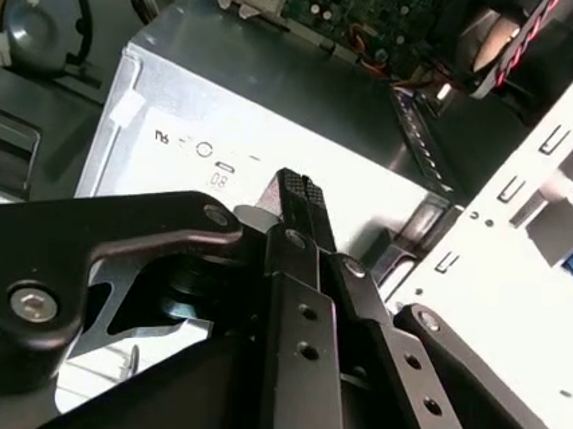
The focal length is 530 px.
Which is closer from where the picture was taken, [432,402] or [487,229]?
[432,402]

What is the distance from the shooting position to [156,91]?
196 mm

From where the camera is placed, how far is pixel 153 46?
0.194 m

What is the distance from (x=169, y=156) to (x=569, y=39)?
147 millimetres

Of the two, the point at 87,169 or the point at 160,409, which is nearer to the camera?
the point at 160,409

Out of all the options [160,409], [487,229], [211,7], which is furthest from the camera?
[211,7]

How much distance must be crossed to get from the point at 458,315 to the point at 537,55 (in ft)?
1.005

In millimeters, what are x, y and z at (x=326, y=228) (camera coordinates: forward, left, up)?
(143, -11, -4)

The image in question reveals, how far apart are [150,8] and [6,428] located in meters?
0.278

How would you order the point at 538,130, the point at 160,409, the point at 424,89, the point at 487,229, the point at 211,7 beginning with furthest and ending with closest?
the point at 424,89
the point at 211,7
the point at 487,229
the point at 538,130
the point at 160,409

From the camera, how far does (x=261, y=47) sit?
0.867 feet

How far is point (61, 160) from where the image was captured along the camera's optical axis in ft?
0.914

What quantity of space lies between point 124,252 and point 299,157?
0.126 metres

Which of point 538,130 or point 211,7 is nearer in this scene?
point 538,130

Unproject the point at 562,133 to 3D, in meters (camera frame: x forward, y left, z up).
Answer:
(0.186, -0.094, 0.028)

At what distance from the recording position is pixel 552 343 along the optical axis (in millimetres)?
471

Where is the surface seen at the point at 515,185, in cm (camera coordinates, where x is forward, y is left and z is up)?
(19.6, -8.3, 1.0)

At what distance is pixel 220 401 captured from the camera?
75mm

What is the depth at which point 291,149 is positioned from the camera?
0.207 m

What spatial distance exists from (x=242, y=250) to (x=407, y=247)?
119mm

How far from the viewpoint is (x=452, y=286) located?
22.1 cm

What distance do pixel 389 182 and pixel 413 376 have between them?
13.1 cm

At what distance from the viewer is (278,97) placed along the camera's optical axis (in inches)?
8.56
